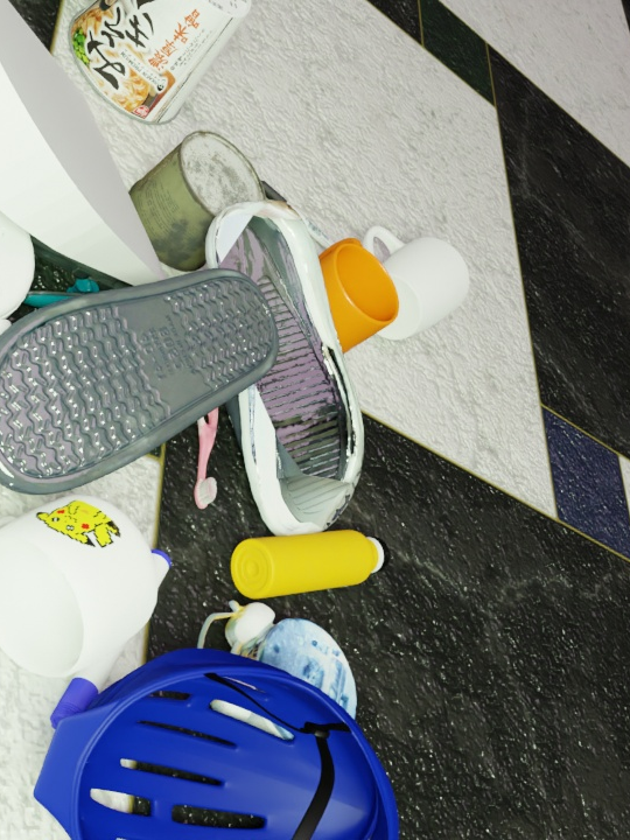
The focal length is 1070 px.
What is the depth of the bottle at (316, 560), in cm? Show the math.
Edges: (230, 571), (385, 555)
Physical size ≈ 11.8 cm
Size in pixels = √((385 − 230)² + (571 − 555)²) = 156 px
Distance = focal length × physical size ÷ size in pixels = 1070 × 11.8 ÷ 156 = 80.9 cm
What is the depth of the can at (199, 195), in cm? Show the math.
Edges: (154, 249), (249, 161)
Physical size ≈ 10.6 cm
Size in pixels = √((249 − 154)² + (249 − 161)²) = 129 px
Distance = focal length × physical size ÷ size in pixels = 1070 × 10.6 ÷ 129 = 87.9 cm
